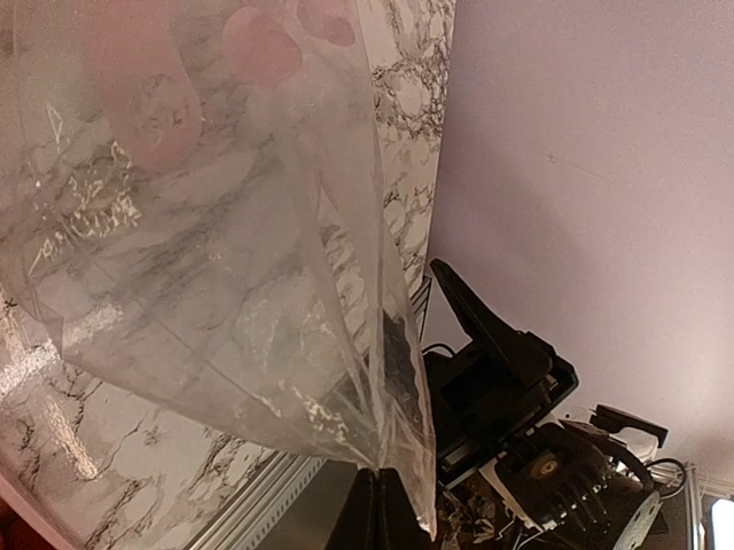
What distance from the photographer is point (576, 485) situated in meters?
0.12

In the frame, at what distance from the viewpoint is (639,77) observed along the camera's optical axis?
43.0 centimetres

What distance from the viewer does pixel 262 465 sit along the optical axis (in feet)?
1.20

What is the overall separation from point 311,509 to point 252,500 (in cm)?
20.8

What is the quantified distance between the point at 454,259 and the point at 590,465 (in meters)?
0.60

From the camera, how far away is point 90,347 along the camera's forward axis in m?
0.16

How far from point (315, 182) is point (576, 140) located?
0.44 meters

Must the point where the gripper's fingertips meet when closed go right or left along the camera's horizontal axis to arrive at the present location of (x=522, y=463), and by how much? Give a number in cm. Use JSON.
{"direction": "right", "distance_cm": 6.1}

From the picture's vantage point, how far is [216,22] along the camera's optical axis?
0.565 ft

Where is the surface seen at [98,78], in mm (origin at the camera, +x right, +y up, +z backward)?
(-125, 93, -128)

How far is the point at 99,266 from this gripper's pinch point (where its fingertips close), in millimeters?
166

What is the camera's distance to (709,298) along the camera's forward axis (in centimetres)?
50.2

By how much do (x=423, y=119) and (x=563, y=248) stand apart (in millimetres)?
320

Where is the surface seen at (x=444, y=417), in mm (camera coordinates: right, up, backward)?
(38, -73, -199)

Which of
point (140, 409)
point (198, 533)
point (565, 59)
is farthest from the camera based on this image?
point (565, 59)

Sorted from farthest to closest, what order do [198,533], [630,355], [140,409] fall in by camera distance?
[630,355], [198,533], [140,409]

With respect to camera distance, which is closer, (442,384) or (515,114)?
(442,384)

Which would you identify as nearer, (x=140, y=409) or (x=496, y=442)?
(x=496, y=442)

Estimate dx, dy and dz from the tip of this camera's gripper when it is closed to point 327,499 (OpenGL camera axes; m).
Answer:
(-0.081, -0.317, -0.497)

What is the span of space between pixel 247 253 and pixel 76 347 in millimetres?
130

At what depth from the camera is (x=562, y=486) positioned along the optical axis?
12.1cm

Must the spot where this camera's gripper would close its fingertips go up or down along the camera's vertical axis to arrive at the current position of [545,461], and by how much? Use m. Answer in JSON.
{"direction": "down", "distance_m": 0.020}

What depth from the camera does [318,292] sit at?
32.2cm

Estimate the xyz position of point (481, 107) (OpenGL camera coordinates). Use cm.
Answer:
(17.2, 28.3, -56.4)

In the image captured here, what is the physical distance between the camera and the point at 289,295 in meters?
0.30

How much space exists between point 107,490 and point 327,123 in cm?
31.8

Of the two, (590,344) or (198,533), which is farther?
(590,344)
